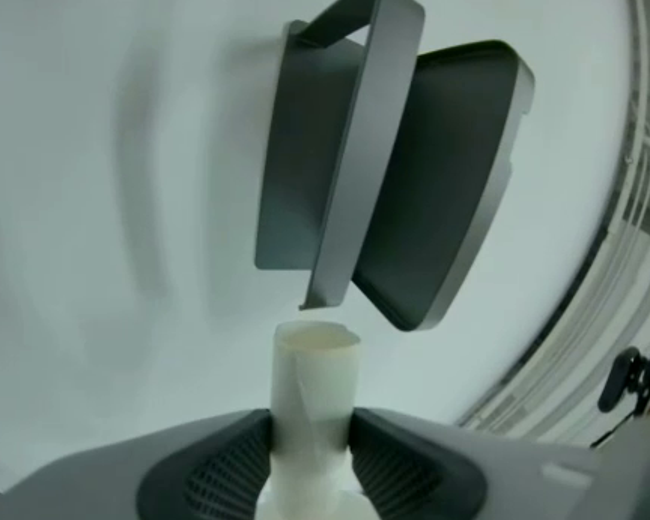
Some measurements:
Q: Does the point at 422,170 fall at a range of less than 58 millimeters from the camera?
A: No
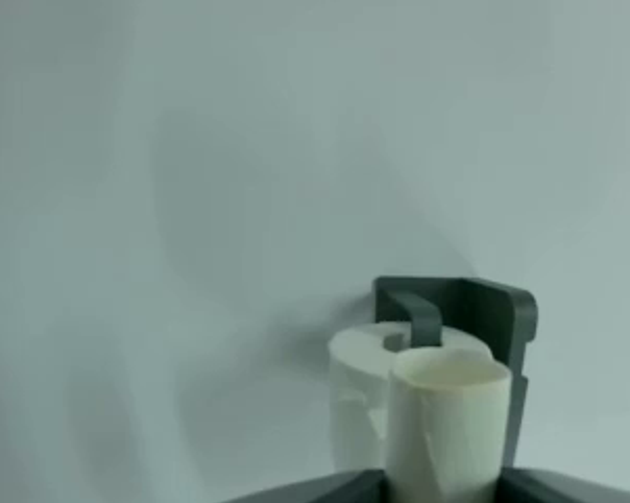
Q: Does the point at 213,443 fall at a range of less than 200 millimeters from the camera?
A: No
